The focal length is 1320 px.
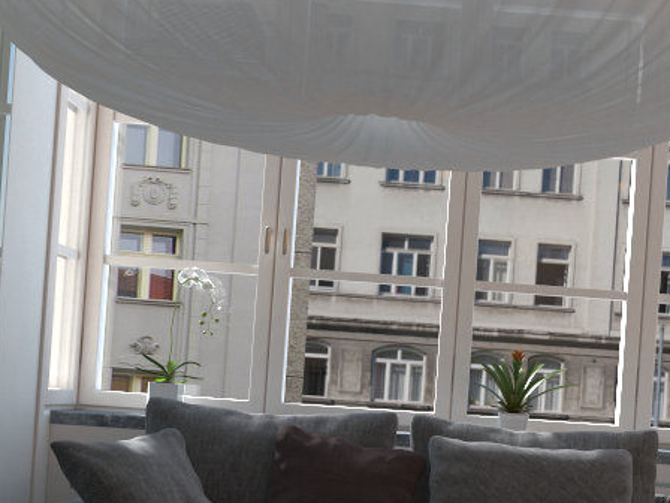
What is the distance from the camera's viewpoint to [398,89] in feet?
7.32

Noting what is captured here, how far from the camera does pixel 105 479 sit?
12.6 ft

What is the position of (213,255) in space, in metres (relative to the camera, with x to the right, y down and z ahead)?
(-5.63, 0.23, 62.84)

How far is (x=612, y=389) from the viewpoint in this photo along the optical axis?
2247 inches

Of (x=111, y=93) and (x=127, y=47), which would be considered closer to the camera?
(x=127, y=47)

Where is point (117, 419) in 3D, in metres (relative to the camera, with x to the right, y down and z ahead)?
(-0.75, 0.58, 4.63)

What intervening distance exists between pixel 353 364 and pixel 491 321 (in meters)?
6.79

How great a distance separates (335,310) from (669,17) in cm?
5999

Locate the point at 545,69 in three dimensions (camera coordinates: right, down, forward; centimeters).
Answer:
(34, -29, 214)

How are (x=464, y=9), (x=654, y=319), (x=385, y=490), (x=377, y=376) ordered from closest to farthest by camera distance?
(x=464, y=9) < (x=385, y=490) < (x=654, y=319) < (x=377, y=376)

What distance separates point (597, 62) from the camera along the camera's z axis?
2141 mm

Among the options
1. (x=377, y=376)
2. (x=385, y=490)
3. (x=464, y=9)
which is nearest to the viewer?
(x=464, y=9)

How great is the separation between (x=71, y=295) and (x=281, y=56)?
18.3m

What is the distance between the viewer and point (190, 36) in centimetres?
217

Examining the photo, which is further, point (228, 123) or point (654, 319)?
point (654, 319)

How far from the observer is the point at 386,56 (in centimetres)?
211

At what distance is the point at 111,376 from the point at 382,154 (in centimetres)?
6151

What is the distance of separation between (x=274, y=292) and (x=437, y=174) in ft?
186

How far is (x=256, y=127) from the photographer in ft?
8.66

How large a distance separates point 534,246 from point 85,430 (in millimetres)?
55639

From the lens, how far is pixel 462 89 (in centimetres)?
222

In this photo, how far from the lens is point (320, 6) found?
203 centimetres

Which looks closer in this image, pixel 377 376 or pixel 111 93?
pixel 111 93
